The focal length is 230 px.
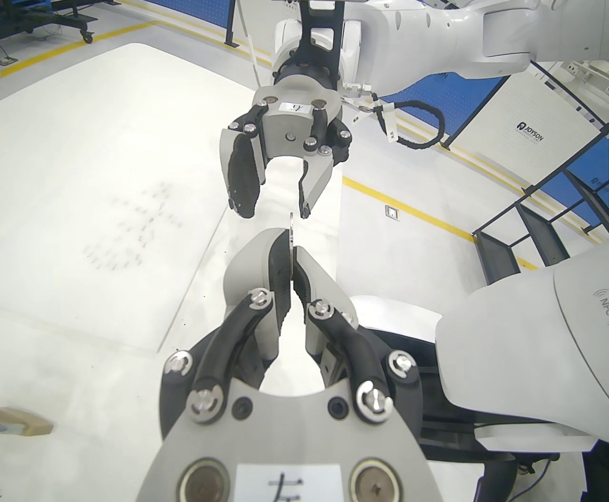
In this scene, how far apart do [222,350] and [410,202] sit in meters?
2.324

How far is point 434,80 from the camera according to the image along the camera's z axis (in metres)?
2.504

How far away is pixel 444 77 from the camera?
2.464m

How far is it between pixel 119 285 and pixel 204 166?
0.749 feet

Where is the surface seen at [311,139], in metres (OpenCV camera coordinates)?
(0.011, -0.081, 0.163)

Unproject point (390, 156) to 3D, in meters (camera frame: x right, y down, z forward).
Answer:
(1.017, -1.031, 2.429)

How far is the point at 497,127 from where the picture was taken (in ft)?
9.075

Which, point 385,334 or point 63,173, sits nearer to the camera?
point 63,173

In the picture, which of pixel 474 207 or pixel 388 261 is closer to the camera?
pixel 388 261

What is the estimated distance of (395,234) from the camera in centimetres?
175.7

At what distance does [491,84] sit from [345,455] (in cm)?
381.5

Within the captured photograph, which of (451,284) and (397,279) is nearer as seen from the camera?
(397,279)

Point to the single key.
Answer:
(292, 239)

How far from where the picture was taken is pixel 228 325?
3.04 inches

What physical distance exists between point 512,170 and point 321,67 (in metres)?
4.413

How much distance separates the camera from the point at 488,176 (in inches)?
120.84

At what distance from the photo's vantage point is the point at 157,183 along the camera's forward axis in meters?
0.320

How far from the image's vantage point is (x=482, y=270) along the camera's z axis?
1940 mm
